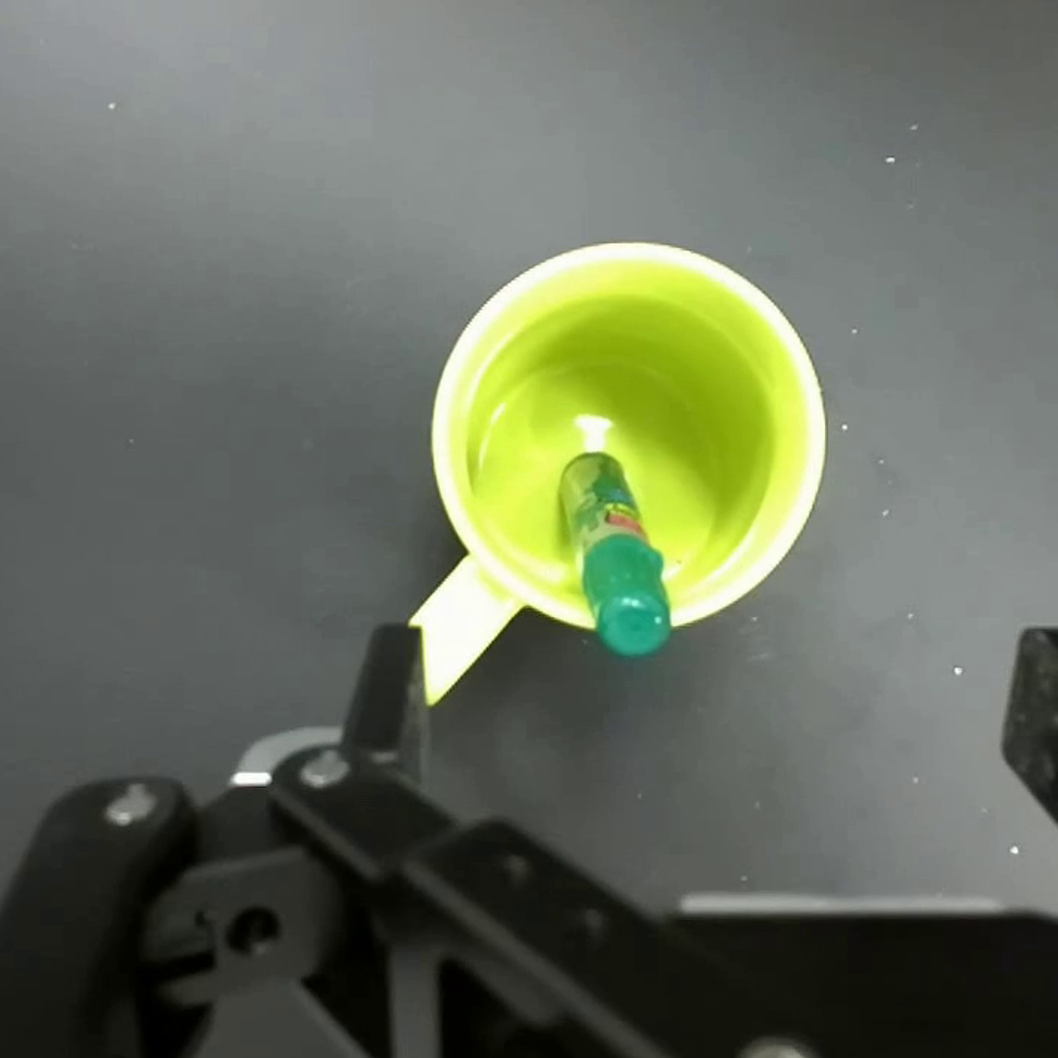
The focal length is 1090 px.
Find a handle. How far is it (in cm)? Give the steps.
Pixel: (465, 613)
Edges: (423, 605), (478, 655)
Size in the image = sqrt((478 - 423)^2 + (655 - 605)^2) = 74 px
Real size: about 1.7 cm
Depth = focal length * real size / size in the image = 1090 * 1.7 / 74 = 25.0 cm
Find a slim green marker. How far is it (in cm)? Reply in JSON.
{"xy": [623, 588], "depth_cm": 21.0}
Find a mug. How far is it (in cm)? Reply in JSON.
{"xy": [629, 358], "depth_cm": 32.0}
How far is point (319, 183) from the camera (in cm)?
33.9
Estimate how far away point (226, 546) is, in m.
0.333
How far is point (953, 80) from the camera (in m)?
0.342
